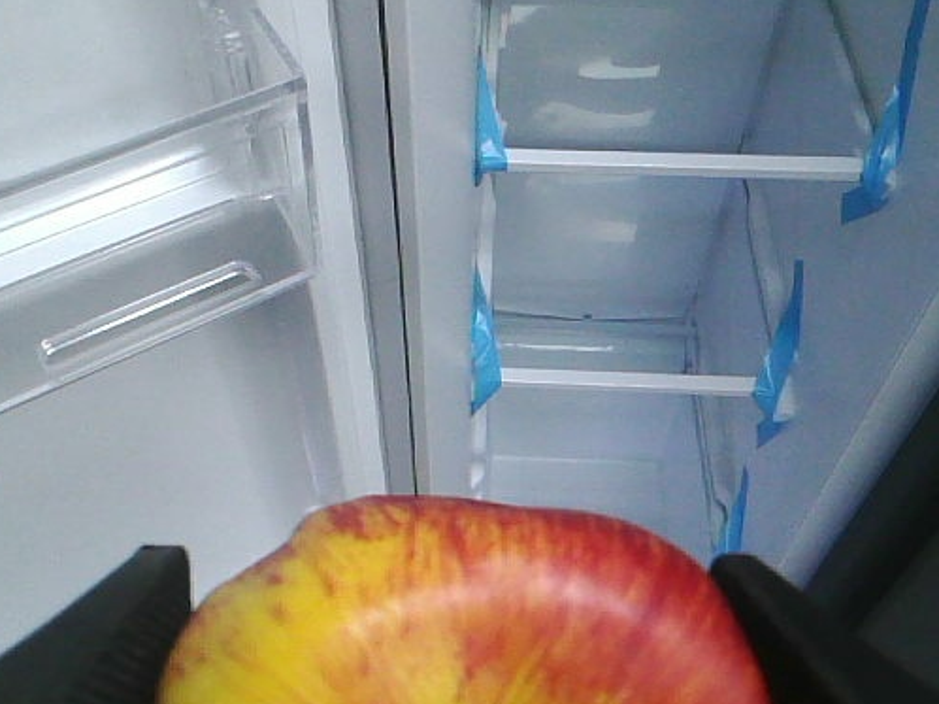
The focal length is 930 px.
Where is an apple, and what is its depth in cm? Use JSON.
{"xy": [445, 684], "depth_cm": 8.9}
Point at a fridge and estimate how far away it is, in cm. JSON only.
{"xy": [198, 221], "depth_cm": 32.6}
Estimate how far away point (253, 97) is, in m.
0.279
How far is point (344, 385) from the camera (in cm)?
44.0
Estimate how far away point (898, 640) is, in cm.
67.9
